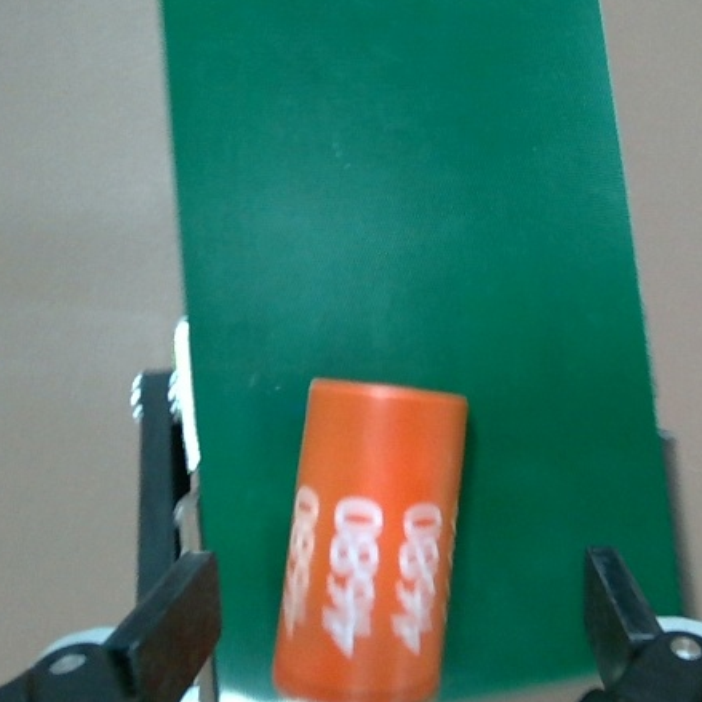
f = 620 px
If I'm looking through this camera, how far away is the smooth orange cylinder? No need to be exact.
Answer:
0.16 m
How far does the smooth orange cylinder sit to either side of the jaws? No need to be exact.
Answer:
left by 0.01 m
